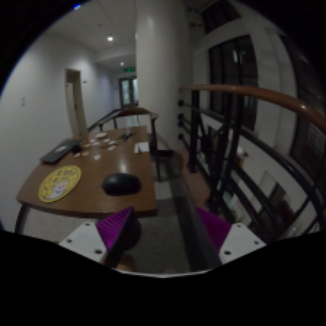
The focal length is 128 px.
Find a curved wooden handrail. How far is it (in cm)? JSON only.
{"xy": [242, 91], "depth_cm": 36.3}
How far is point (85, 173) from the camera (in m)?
0.405
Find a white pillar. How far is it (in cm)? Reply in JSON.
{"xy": [157, 66], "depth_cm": 128.3}
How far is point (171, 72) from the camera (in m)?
1.318
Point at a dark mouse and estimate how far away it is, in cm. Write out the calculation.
Location: (123, 183)
Edges: (121, 173), (121, 195)
Size in the image = 195 - 173 = 22 px
Real size ≈ 5.9 cm
Depth = focal length × real size / size in the image = 128 × 5.9 / 22 = 34.3 cm
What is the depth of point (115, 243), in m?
0.082
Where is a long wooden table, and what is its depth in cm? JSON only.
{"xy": [87, 186], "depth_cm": 34.6}
